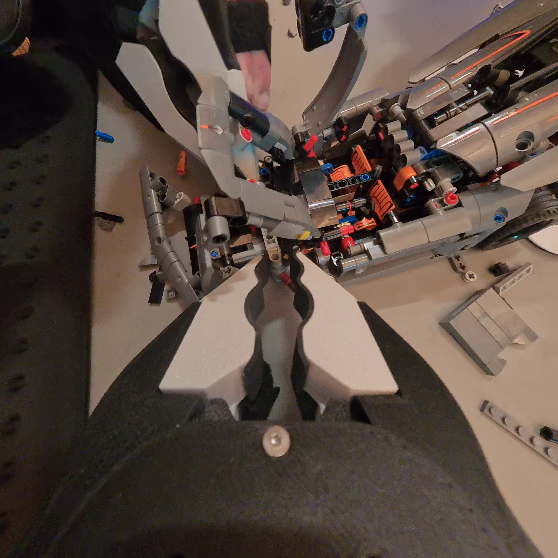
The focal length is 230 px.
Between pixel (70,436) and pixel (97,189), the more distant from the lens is pixel (97,189).
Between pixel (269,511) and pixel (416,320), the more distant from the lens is pixel (416,320).
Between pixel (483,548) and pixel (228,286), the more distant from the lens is pixel (228,286).
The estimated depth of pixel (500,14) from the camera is 13.2 centimetres.
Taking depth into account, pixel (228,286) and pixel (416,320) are 13.3 centimetres apart.
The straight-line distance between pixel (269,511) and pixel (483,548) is 3.4 centimetres.
